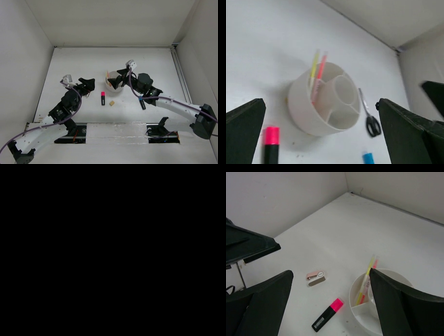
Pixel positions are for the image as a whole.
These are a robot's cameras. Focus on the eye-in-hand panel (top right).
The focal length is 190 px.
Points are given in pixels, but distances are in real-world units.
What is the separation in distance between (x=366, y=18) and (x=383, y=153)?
1.674 feet

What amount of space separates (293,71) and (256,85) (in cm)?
10.5

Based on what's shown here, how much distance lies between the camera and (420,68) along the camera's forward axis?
0.930m

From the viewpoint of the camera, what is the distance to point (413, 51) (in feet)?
3.227

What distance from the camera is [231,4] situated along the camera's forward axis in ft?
1.328

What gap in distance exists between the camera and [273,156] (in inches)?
13.05

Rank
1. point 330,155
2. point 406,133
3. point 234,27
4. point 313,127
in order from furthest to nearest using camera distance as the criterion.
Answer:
point 330,155
point 234,27
point 313,127
point 406,133

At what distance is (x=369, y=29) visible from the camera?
2.702 ft

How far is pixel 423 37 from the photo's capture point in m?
0.909

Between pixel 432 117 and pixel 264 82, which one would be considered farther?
pixel 432 117

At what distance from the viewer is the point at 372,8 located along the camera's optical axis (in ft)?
2.376

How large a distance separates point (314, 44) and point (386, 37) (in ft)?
1.503

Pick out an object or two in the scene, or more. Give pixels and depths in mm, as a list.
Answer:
- yellow pen (314, 65): 356 mm

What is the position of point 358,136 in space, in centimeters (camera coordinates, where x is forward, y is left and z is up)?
(52.8, -6.4, -14.9)

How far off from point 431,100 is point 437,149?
22.6cm

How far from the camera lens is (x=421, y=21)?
2.653 ft

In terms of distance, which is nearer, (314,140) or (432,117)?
(314,140)

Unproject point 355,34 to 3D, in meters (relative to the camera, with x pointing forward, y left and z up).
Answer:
(0.739, -0.079, 0.184)
